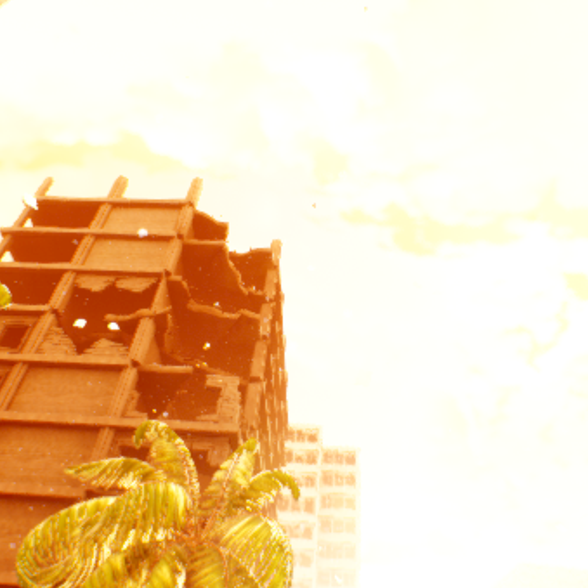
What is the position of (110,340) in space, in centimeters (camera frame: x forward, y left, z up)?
(2654, 885, -230)

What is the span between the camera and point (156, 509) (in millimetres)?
10816

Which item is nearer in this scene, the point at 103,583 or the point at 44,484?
the point at 103,583

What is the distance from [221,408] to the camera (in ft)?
77.4

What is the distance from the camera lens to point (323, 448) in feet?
243

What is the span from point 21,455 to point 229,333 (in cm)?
1311

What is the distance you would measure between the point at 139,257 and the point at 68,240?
16.1ft

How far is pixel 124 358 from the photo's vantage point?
25610mm

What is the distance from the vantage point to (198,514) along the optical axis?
1324cm

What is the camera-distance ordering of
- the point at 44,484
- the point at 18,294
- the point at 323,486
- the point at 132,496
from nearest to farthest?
1. the point at 132,496
2. the point at 44,484
3. the point at 18,294
4. the point at 323,486

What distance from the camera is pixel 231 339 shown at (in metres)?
32.7

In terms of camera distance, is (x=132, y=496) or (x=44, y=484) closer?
(x=132, y=496)

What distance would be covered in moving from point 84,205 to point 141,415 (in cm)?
1669

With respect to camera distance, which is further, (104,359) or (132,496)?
(104,359)

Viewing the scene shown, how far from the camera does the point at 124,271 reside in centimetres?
2946

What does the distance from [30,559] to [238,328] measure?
20.9m

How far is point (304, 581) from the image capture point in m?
57.6

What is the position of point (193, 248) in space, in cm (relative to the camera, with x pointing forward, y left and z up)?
(3204, 585, 253)

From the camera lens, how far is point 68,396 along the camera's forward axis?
24.2m

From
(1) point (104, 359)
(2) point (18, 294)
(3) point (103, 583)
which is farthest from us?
(2) point (18, 294)

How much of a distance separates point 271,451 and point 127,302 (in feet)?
48.9

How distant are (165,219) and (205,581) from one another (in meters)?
24.9

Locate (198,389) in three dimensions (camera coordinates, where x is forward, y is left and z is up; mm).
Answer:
(31010, 5395, -5408)
